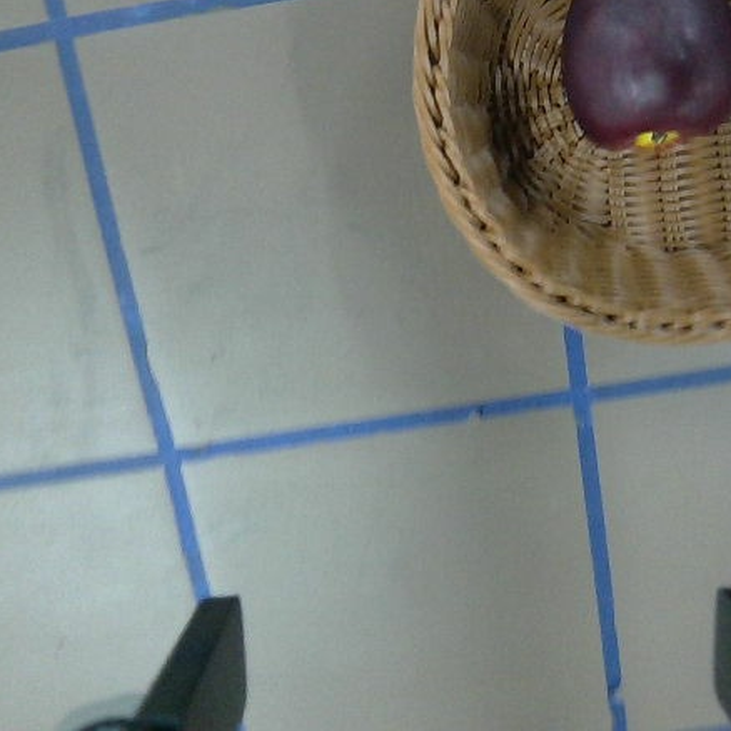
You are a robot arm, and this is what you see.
Prompt: What left/right and up/down correction puts the dark maroon apple at (653, 50) dead ahead of the jaws?
Response: Right by 8.5 centimetres; up by 15.4 centimetres

Prompt: Camera-to-dark maroon apple at (653, 50) range?
Response: 31.9 centimetres

